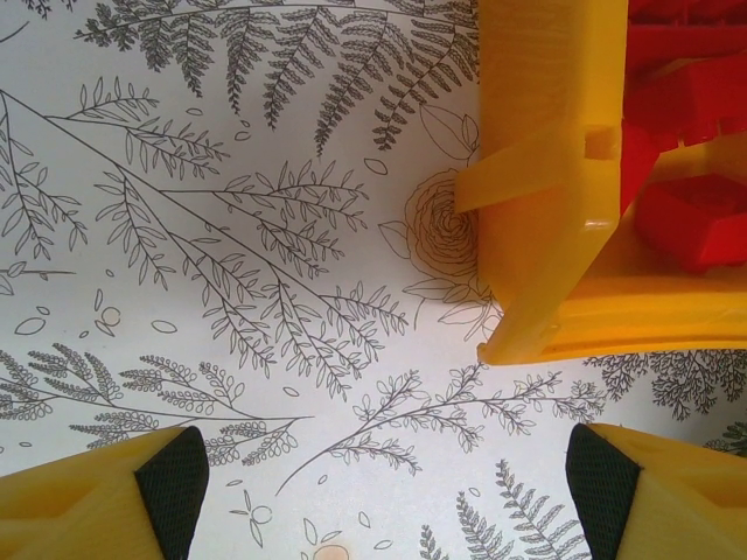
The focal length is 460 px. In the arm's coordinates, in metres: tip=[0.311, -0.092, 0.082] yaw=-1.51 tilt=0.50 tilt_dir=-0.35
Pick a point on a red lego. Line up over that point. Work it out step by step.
Red lego: at (691, 218)
Where the gripper would land: (343, 379)
Error right in the picture ≈ 0.114 m
Error up in the picture ≈ 0.053 m
Picture right, in the arm's axes = (cos(yaw), sin(yaw)) = (cos(-1.51), sin(-1.51)) = (0.061, -0.998)
Picture up, in the arm's axes = (-sin(yaw), cos(yaw)) = (0.998, 0.061)
Move = error right × picture right + error up × picture up = 0.114 × (0.061, -0.998) + 0.053 × (0.998, 0.061) = (0.060, -0.111) m
Target = tip + move = (0.311, -0.092) + (0.060, -0.111) = (0.371, -0.203) m
Distance to move = √(0.060² + (-0.111)²) = 0.126 m
Lined up before the move (within 0.02 m)? 0.126 ≥ 0.02, so no
